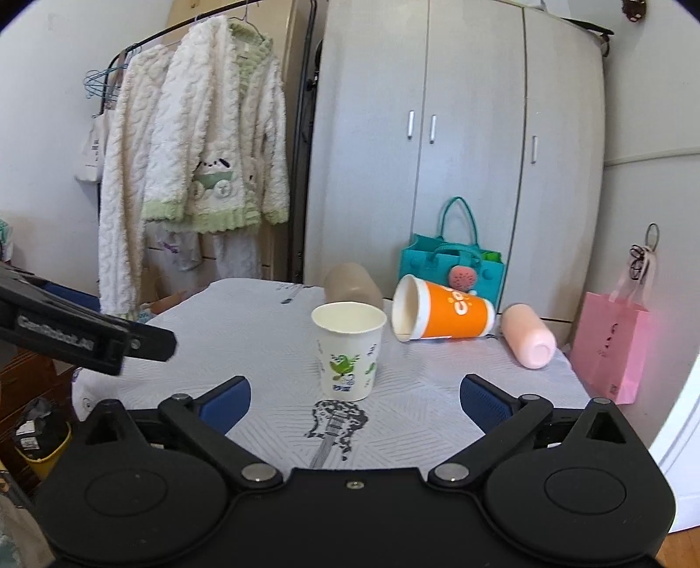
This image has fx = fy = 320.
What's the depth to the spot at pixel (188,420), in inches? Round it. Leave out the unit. 3
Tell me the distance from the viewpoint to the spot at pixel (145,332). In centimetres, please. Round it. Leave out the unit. 15
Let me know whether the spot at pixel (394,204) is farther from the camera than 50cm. Yes.
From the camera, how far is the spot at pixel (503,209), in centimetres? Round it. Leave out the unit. 99
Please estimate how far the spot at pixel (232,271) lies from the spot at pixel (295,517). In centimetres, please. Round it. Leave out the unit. 119
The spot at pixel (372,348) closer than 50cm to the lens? Yes.
